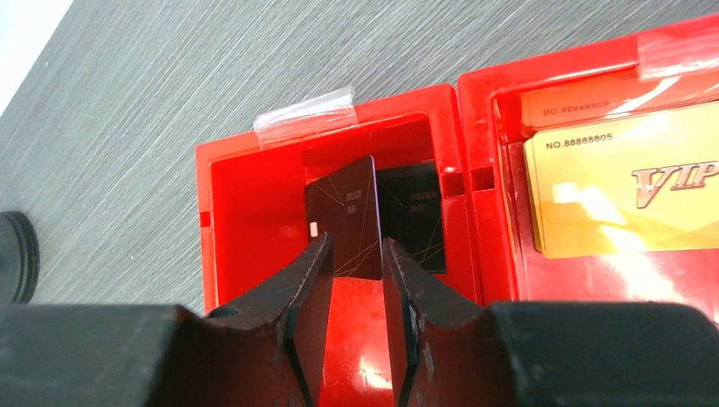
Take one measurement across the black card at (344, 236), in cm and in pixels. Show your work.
Actual size ≈ 5.6 cm
Edge pixels: (339, 169), (347, 276)
Size in the image = √((347 − 339)² + (276 − 169)²) = 107 px
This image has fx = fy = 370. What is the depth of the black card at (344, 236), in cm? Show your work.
Depth = focal length × actual size ÷ size in the image = 370 × 5.6 ÷ 107 = 19.4 cm
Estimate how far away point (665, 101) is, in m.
0.136
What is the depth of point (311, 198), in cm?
21.6
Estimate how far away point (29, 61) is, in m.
0.392
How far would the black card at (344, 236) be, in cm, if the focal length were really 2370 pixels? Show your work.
Depth = focal length × actual size ÷ size in the image = 2370 × 5.6 ÷ 107 = 124.0 cm
